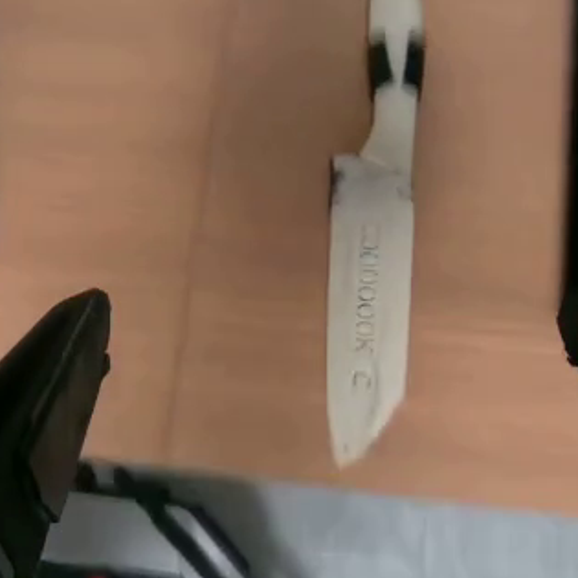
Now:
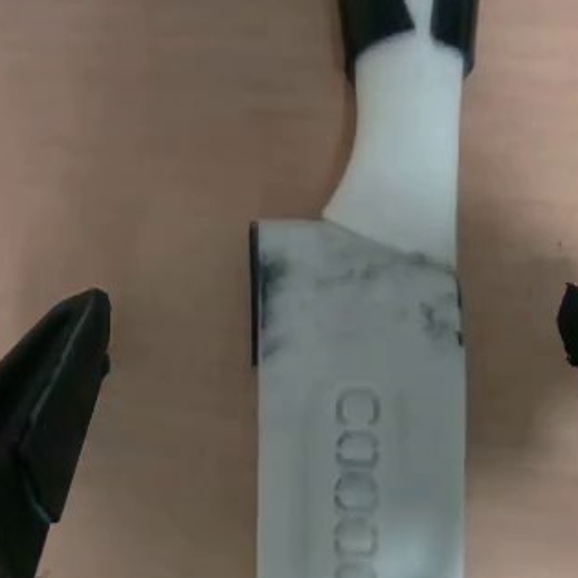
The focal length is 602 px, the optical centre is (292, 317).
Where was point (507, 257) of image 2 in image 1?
[444, 180]
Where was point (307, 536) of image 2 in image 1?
[347, 286]
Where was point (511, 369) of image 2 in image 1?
[443, 229]
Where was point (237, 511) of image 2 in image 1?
[317, 285]
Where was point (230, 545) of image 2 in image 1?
[313, 300]
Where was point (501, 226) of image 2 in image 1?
[442, 167]
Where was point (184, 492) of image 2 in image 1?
[294, 276]
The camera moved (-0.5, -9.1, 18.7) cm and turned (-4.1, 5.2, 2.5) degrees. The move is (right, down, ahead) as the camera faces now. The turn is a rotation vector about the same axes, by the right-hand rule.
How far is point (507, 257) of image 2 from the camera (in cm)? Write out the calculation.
Same point in image 1: (444, 180)
Lens distortion: small
Corrected for the turn = (444, 180) rotated by (4.1, -5.2, -2.5) degrees = (382, 131)
Parallax in y = 131 − 257 = -126 px
Pixels from centre = 131 − 317 = -186 px
Depth = (focal length × move down − pixels from centre × move ahead) / parallax = (602 × (-9.1) − (-186) × 18.7) / (-126) = (-5478.2 − (-3478.2)) / (-126) = -2000 / (-126) = 15.9 cm
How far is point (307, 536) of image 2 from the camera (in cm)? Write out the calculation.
Same point in image 1: (347, 286)
Lens distortion: small
Corrected for the turn = (347, 286) rotated by (4.1, -5.2, -2.5) degrees = (290, 242)
Parallax in y = 242 − 536 = -294 px
Pixels from centre = 242 − 317 = -75 px
Depth = (focal length × move down − pixels from centre × move ahead) / parallax = (602 × (-9.1) − (-75) × 18.7) / (-294) = (-5478.2 − (-1402.5)) / (-294) = -4075.7 / (-294) = 13.9 cm
